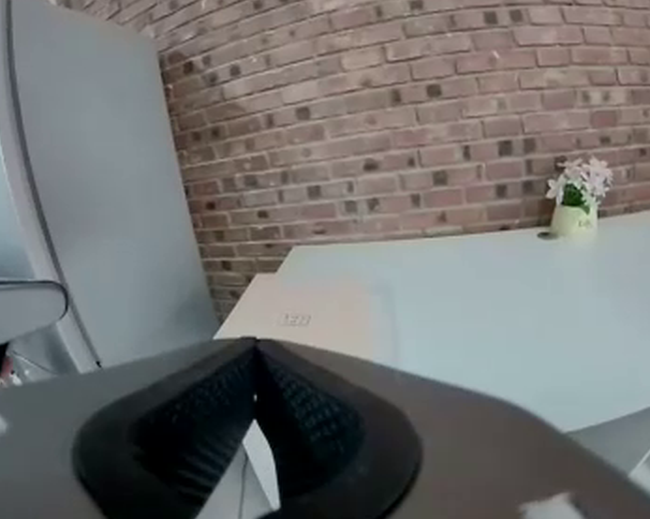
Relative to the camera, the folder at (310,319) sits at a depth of 0.45 m.
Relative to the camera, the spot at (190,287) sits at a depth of 0.84 m.
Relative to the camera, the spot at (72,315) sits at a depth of 0.42 m.
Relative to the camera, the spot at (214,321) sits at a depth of 0.99 m.
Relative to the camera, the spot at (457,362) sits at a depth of 0.43 m.
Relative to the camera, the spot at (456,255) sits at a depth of 0.71 m.
